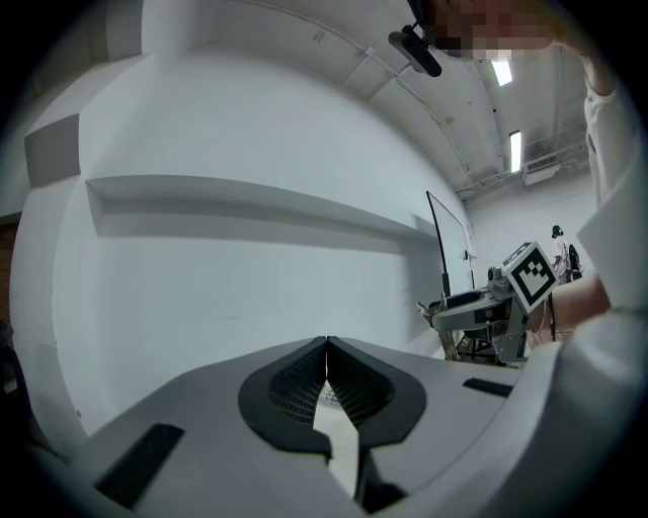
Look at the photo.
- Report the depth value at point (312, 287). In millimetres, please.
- 660 mm.
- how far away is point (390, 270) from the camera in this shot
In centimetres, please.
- 96.0 cm.
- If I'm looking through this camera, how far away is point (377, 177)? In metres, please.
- 0.832 m.
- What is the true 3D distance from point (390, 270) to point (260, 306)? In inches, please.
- 31.6 in.
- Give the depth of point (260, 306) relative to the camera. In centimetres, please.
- 53.8 cm.
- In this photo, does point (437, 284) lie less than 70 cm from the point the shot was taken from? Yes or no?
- No.
